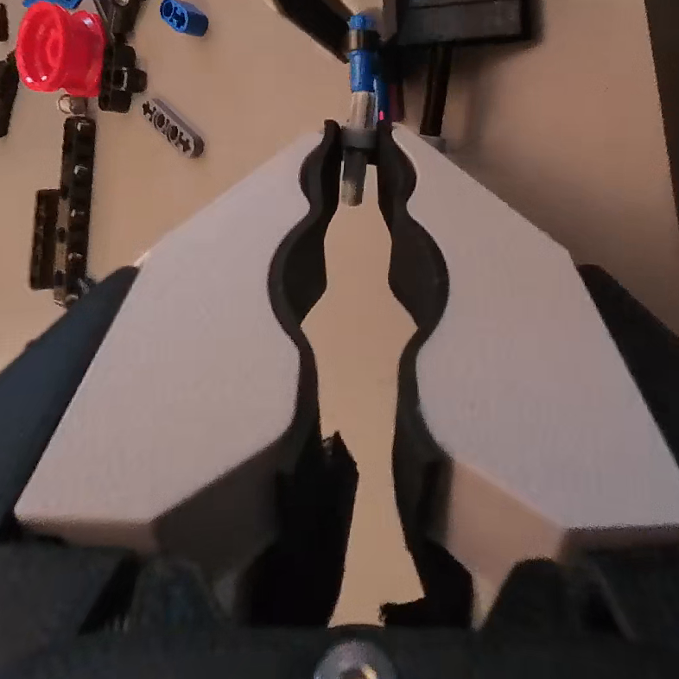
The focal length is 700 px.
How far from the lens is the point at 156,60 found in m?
0.220

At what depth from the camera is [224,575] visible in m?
0.079

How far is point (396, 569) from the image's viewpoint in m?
0.190

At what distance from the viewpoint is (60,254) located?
256 millimetres

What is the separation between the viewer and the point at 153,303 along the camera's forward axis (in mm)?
90

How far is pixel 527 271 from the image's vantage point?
0.304ft
